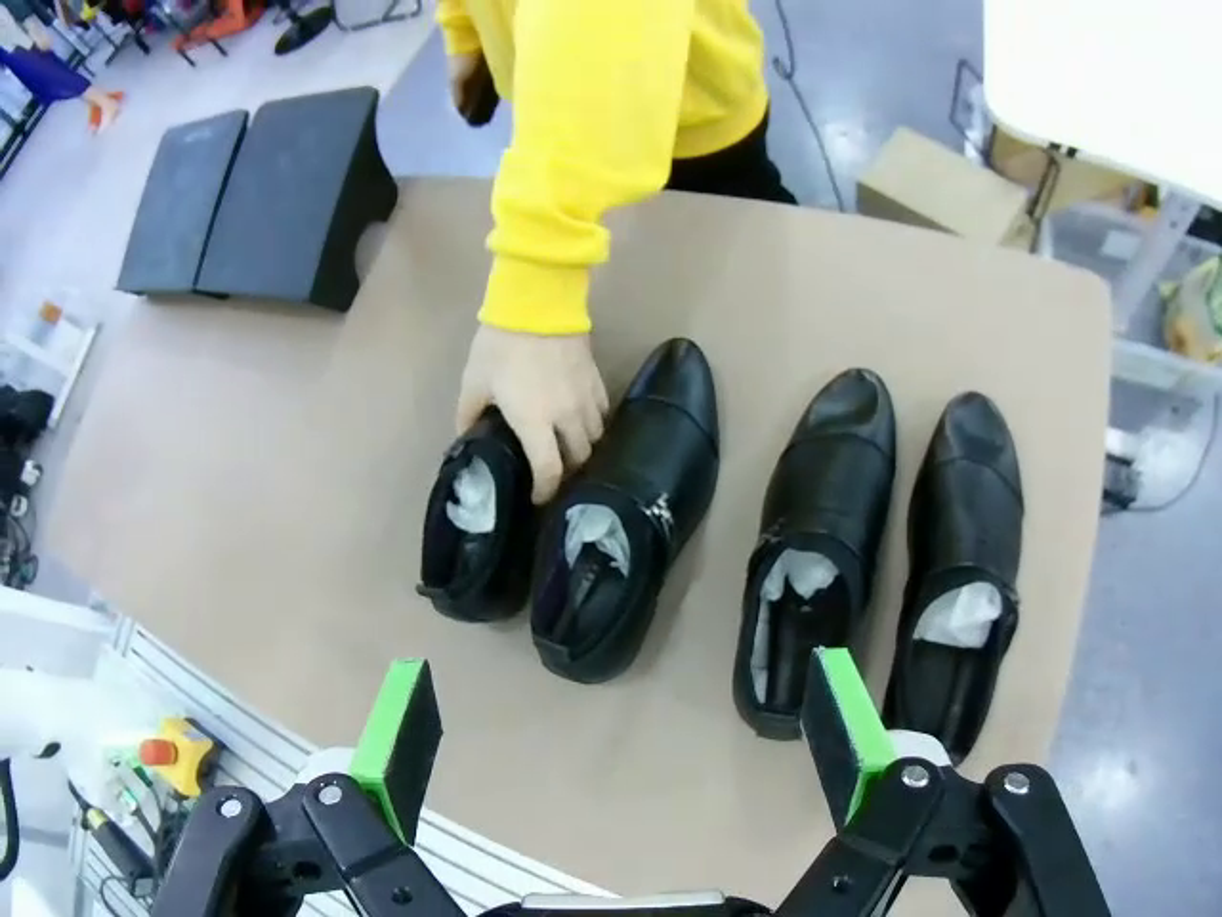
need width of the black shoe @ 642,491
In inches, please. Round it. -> 4 inches
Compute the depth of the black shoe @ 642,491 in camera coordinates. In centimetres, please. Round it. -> 46 centimetres
